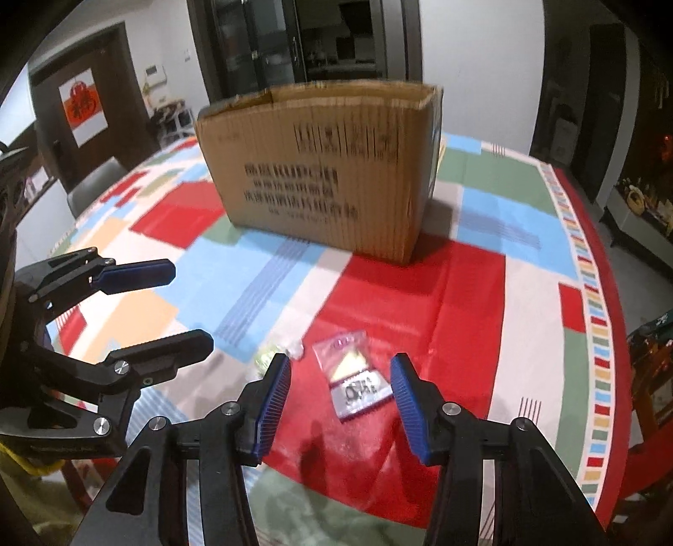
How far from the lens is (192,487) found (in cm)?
13.1

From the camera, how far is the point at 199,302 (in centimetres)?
24.6

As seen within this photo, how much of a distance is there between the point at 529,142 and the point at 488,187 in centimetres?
107.5

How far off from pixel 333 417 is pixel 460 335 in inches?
4.67

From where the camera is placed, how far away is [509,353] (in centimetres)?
17.7

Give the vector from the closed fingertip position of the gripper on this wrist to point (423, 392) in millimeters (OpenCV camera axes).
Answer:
(30, 2, -41)

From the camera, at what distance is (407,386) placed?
3.68 inches

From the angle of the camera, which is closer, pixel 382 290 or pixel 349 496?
pixel 349 496

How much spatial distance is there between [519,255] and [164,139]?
255.1cm

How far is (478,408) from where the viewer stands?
15.5 centimetres

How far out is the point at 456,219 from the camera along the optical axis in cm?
28.7

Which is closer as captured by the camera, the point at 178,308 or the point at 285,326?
the point at 285,326

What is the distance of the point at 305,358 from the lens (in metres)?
0.197

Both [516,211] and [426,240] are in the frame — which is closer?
[426,240]

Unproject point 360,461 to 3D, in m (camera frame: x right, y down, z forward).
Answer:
(0.013, 0.114, 0.144)

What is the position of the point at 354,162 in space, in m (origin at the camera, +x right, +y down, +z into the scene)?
(0.010, -0.095, 0.177)

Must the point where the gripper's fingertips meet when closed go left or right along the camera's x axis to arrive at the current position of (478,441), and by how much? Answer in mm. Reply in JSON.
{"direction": "right", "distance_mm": 40}

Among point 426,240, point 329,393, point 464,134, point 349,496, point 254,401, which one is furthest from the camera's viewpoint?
point 464,134

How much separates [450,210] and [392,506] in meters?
0.317

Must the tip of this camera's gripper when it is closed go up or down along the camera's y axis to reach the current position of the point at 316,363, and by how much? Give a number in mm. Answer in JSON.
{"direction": "down", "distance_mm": 21}

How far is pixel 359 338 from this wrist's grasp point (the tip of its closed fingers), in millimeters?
68

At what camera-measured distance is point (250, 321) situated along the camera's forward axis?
0.224 meters

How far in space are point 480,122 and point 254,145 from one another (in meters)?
1.287

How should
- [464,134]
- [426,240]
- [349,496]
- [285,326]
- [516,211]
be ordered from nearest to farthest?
1. [349,496]
2. [285,326]
3. [426,240]
4. [516,211]
5. [464,134]

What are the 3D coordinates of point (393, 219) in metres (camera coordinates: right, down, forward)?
(0.044, -0.057, 0.205)

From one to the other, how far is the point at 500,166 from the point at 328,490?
546 mm

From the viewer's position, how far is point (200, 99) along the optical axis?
1.434 metres
